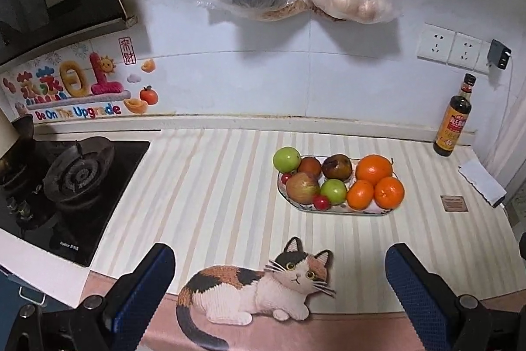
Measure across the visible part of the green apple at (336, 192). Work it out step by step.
Physical span ≈ 5.5 cm
Endpoints: (324, 181), (345, 200)
Span in the image = √((345 − 324)² + (200 − 181)²) = 28 px
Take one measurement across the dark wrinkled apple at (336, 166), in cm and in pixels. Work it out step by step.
Physical span ≈ 6.6 cm
Endpoints: (322, 164), (352, 169)
Span in the image = √((352 − 322)² + (169 − 164)²) = 30 px
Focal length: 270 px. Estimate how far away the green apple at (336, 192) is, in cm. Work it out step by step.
Depth = focal length × physical span / span in the image = 270 × 5.5 / 28 = 53.0 cm
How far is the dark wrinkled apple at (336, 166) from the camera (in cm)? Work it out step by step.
Depth = focal length × physical span / span in the image = 270 × 6.6 / 30 = 59.4 cm
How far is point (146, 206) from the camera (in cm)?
55.8
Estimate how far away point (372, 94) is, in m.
0.638
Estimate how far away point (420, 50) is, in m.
0.528
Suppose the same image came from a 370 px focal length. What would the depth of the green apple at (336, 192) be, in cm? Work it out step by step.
Depth = focal length × physical span / span in the image = 370 × 5.5 / 28 = 72.7 cm
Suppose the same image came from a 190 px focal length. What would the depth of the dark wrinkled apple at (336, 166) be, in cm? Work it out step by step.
Depth = focal length × physical span / span in the image = 190 × 6.6 / 30 = 41.8 cm
